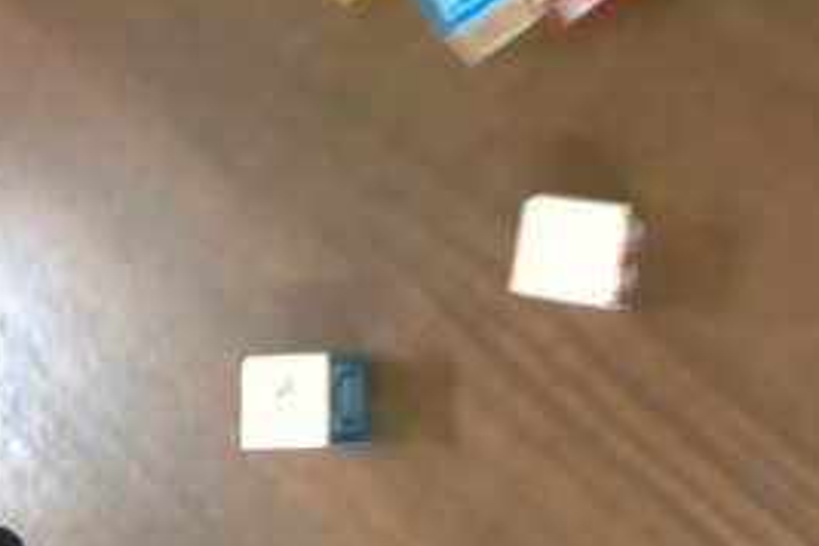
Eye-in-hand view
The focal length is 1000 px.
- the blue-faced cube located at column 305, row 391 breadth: 0.040 meters.
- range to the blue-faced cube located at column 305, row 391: 0.324 meters.
